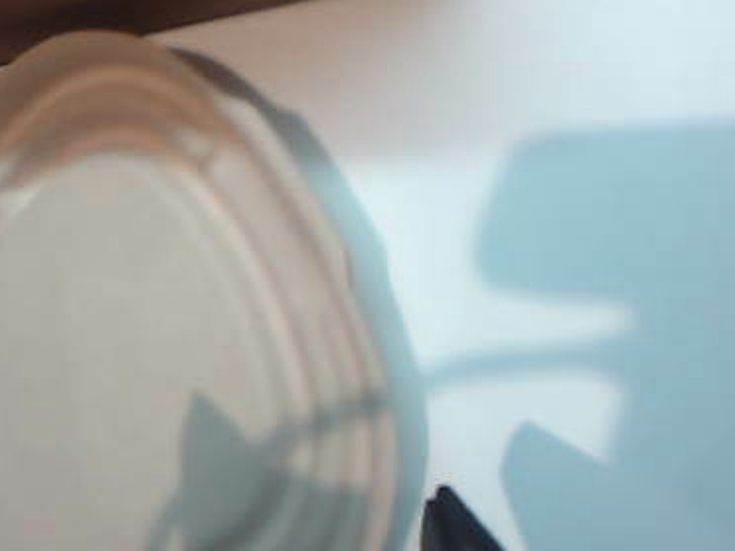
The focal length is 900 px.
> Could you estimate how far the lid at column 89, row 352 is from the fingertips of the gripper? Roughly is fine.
The gap is 9 cm.
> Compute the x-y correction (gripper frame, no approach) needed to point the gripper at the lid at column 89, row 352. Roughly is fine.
It's 3 cm to the left and 4 cm down in the gripper's frame.
